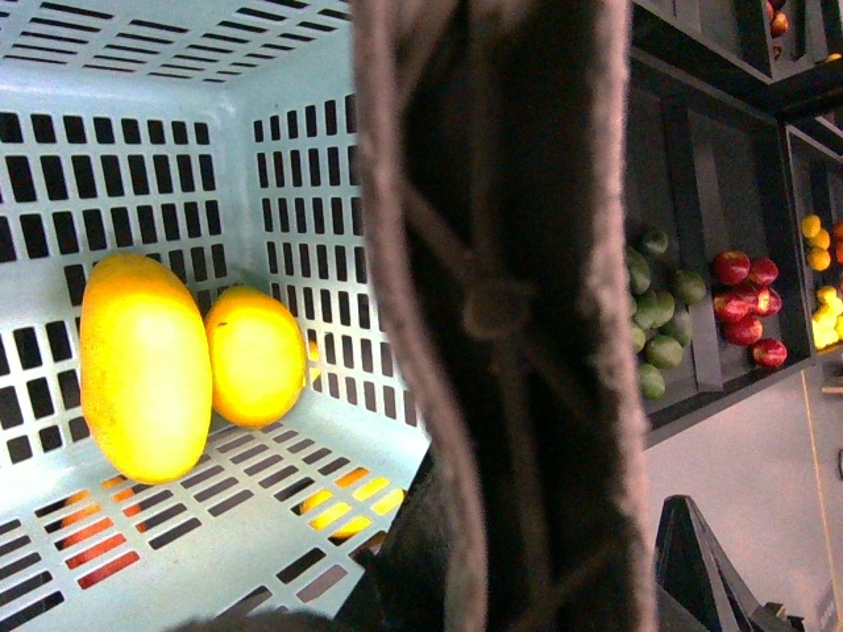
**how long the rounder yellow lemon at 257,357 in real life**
83 mm

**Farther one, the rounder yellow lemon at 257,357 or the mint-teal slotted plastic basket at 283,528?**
the rounder yellow lemon

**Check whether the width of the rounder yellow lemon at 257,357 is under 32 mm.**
no

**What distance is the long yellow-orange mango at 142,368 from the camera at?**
252 mm

